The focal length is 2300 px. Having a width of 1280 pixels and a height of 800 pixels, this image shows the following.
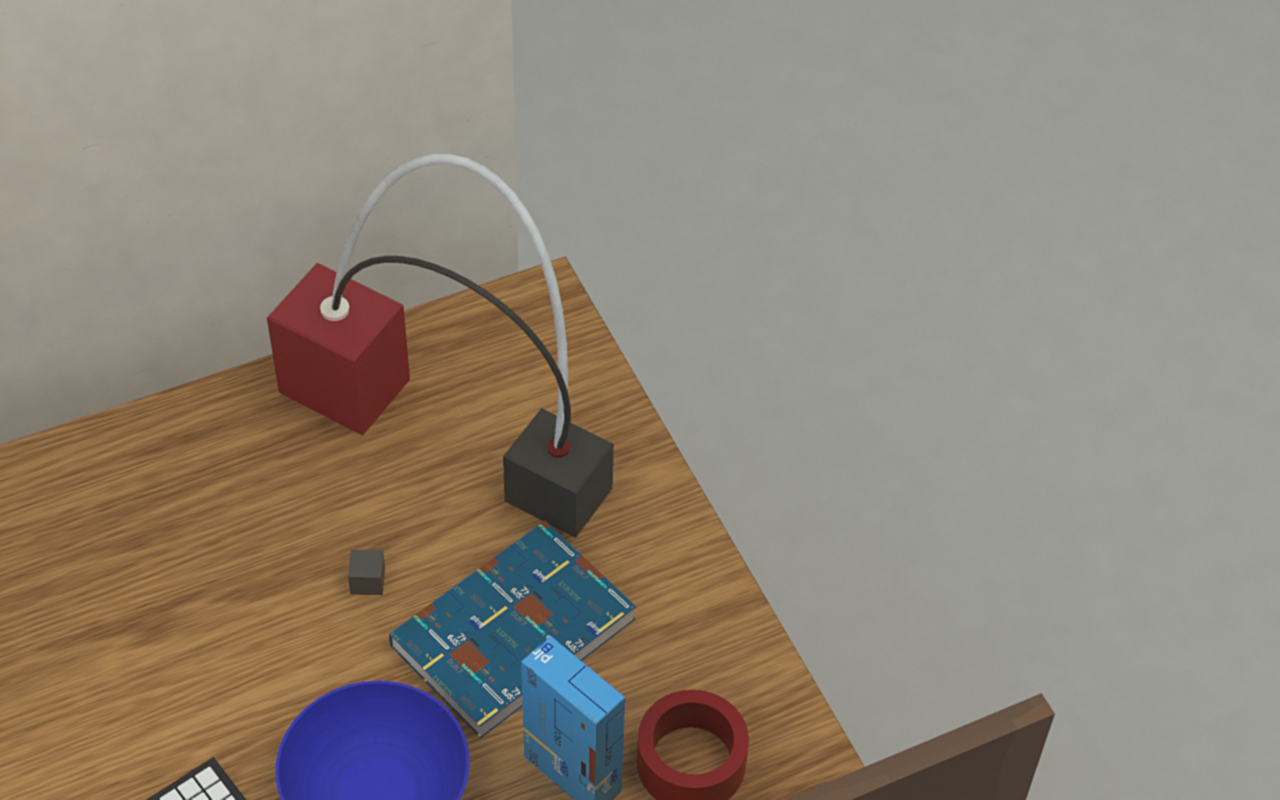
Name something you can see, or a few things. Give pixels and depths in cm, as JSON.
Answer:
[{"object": "box", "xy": [572, 723], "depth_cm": 204.4}, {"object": "book", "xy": [509, 624], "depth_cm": 224.4}]

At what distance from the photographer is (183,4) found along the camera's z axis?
7.468 ft

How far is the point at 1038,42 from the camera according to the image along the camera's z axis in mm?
3702

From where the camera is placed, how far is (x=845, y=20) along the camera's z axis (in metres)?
3.722

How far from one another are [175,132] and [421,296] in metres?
0.466

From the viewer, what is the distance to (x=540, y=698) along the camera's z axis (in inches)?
81.20

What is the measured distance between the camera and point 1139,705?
9.715ft

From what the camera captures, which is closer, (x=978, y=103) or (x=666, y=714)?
(x=666, y=714)

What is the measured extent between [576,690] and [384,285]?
848 millimetres

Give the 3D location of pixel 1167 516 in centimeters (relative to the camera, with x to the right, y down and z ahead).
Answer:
(72.2, 15.9, 314.3)

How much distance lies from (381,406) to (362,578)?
0.226 meters

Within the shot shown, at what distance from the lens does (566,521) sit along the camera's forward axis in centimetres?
232.0

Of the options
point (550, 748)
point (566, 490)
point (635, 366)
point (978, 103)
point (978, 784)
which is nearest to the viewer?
point (978, 784)

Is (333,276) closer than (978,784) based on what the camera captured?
No

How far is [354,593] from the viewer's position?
7.500ft

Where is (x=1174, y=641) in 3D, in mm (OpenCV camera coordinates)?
(703, 318, 3021)

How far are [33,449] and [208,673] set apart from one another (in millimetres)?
339

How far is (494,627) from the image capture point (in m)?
2.241
